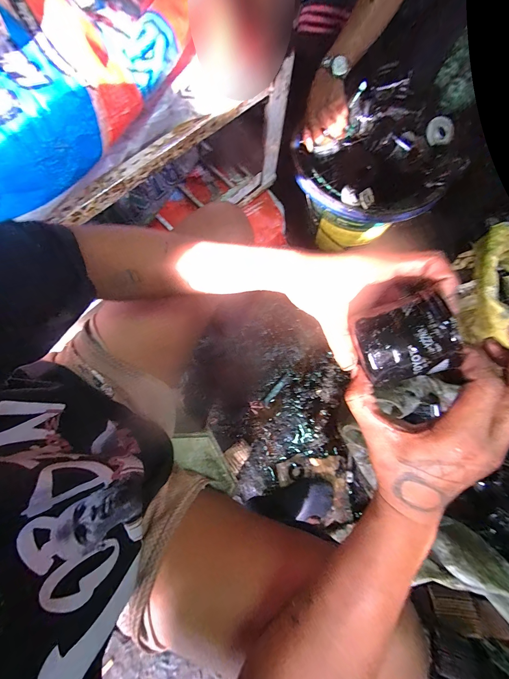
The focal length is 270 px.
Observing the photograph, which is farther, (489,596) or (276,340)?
(276,340)

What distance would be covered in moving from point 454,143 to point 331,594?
0.854 m

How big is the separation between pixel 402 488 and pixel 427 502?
0.066 feet

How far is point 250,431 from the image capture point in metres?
0.814

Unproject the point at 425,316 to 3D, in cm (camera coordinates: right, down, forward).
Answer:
(12.4, -1.7, 20.0)

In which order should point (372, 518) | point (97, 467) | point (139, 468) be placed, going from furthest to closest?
point (139, 468), point (97, 467), point (372, 518)

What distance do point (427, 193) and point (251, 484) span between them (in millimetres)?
884

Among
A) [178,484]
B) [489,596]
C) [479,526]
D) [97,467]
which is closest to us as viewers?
[97,467]

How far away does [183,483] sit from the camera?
41.3 cm

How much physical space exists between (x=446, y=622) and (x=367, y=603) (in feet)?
1.709

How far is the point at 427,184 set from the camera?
2.180 feet

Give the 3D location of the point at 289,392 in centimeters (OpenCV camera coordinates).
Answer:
(10.9, 16.3, 85.2)

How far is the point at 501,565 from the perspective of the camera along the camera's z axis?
21.65 inches

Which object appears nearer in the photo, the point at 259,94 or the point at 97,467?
the point at 97,467

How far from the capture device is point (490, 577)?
50.1 cm

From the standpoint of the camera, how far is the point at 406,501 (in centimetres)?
21.3

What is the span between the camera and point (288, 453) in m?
0.796

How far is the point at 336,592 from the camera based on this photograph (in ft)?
0.716

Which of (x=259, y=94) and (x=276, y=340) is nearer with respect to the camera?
(x=259, y=94)

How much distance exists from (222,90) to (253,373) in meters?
0.668

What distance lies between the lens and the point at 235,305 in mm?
886

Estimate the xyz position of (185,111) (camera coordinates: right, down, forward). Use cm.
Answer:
(-11.3, -37.5, 45.2)

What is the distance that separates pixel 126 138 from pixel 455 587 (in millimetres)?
973
